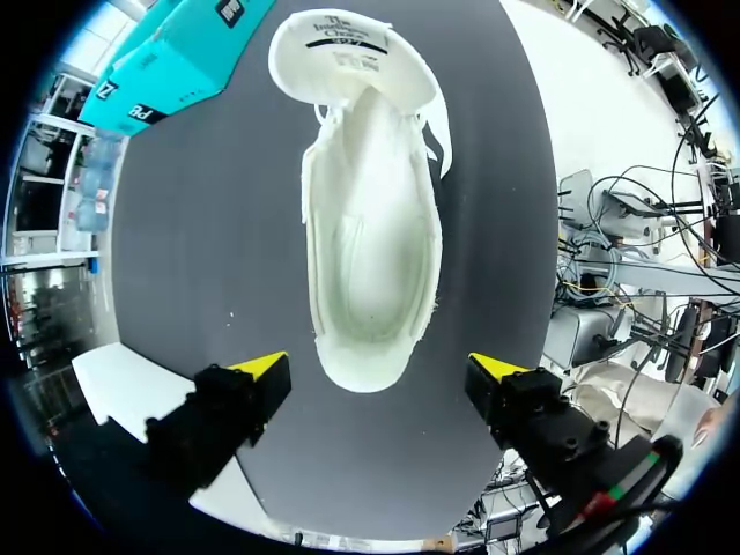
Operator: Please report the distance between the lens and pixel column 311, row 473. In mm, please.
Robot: 249 mm.
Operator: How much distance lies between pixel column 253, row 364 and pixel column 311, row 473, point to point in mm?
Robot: 300 mm.
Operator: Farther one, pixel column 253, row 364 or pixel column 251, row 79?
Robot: Pixel column 251, row 79.
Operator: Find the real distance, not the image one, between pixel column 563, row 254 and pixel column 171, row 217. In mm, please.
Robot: 1180 mm.
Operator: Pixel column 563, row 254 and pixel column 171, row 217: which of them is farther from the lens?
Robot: Pixel column 563, row 254.
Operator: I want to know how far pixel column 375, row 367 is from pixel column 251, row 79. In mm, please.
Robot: 352 mm.
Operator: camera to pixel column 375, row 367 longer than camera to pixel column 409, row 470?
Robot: No.
